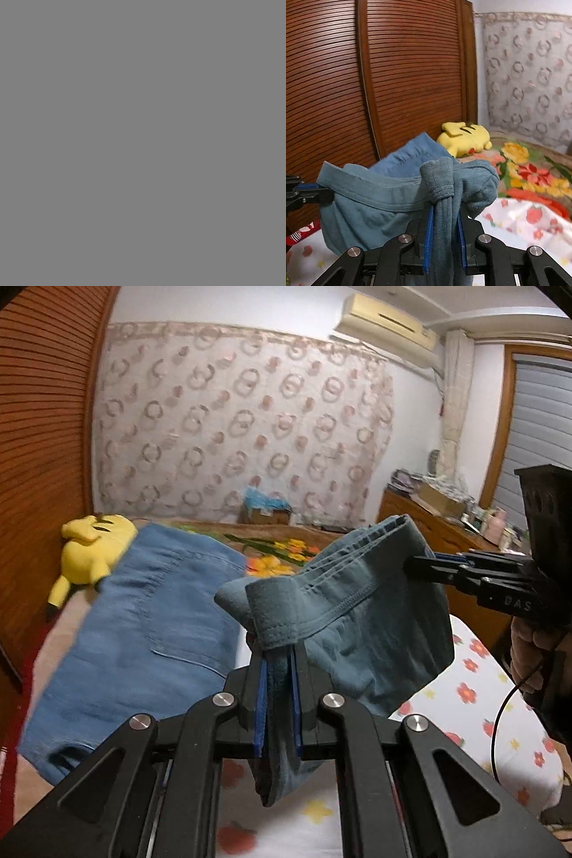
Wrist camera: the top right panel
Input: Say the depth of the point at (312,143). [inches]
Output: Depth: 23.5in.
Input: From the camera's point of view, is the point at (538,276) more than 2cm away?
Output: Yes
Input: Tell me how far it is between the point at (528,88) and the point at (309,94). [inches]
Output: Just about 74.4in.
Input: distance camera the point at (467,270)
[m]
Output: Roughly 0.058m from the viewpoint.
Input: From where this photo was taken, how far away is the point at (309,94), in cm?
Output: It's roughly 54.7cm from the lens.
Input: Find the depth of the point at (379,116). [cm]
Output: I'd say 80.0cm.
